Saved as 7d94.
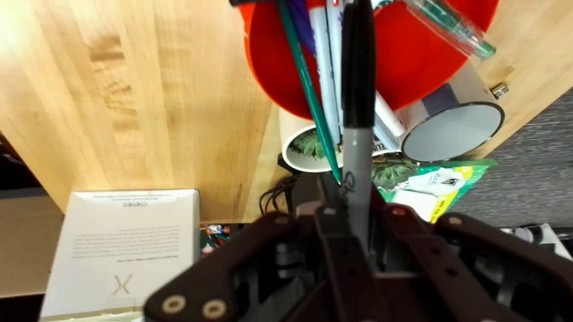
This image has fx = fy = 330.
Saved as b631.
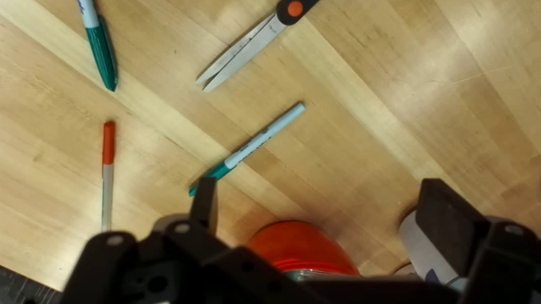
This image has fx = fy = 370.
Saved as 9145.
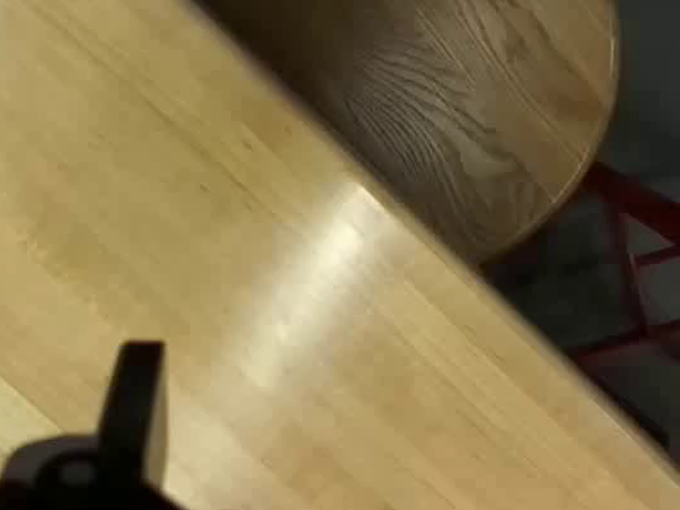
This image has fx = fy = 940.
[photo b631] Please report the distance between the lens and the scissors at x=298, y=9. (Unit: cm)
27.4

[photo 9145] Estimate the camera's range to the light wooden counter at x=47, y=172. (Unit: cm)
39.1

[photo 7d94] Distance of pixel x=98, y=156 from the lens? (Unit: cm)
37.5

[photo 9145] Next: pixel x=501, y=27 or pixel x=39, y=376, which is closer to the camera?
pixel x=39, y=376

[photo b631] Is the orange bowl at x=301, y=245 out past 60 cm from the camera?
No

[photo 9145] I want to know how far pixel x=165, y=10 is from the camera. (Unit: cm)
37.9

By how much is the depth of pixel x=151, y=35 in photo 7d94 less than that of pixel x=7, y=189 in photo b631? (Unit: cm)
9.3

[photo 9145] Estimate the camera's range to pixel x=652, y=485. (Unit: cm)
42.5

